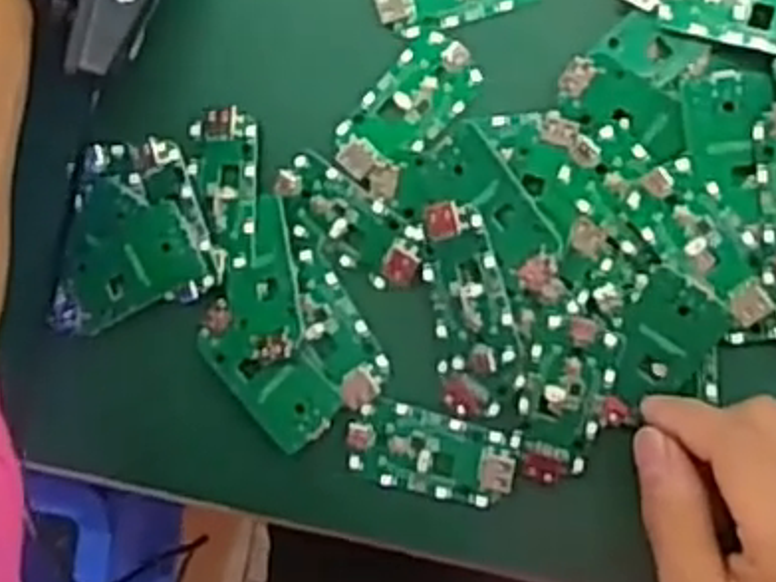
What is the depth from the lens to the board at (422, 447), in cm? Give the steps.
Edge pixels: (345, 434), (515, 474)
Real size across the line of sight ≈ 6.7 cm
Size in pixels = √((515 − 345)² + (474 − 434)²) = 175 px
Focal length ≈ 1160 px
Depth = focal length × real size ÷ size in pixels = 1160 × 6.7 ÷ 175 = 44.4 cm
